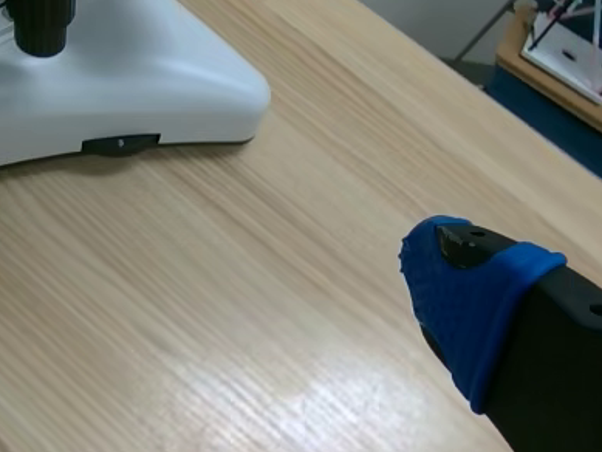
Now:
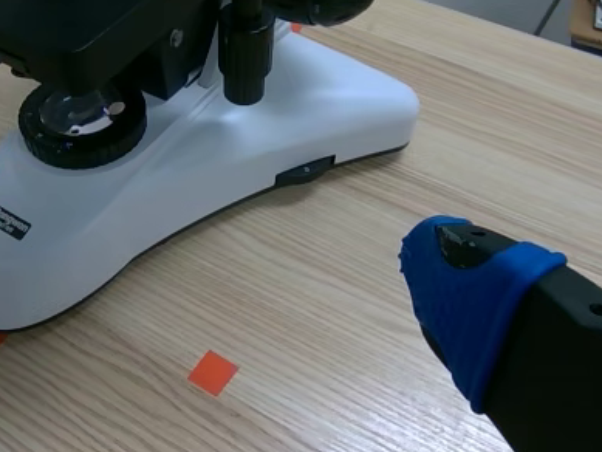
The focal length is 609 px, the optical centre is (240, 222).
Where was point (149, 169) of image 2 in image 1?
out of view
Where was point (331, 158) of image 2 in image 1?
[155, 137]
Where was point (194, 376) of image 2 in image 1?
out of view
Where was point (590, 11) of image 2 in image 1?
[522, 37]
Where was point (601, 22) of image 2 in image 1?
[527, 51]
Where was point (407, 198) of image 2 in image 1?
[231, 201]
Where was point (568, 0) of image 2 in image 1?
[507, 19]
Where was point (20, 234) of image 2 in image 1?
out of view
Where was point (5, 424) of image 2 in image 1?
out of view
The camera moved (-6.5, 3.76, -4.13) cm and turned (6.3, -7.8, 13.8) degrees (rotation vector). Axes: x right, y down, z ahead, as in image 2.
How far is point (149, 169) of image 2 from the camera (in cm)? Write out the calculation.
In image 1: out of view, so can't triangulate
Depth by eye ≈ 31.7 cm
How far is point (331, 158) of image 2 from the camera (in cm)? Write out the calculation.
In image 1: (155, 137)
Lens distortion: small
With the camera's turn undone = (155, 137) rotated by (-6.3, 7.8, -13.8) degrees = (229, 217)
Shift in x = 229 - 331 = -102 px
Pixels from centre = 229 - 240 = -11 px
Depth = (focal length * move right - pixels from centre * move ahead) / shift = (609 * (-6.5) - (-11) * (-4.13)) / (-102) = (-3958.5 - 45.43) / (-102) = -4003.93 / (-102) = 39.3 cm
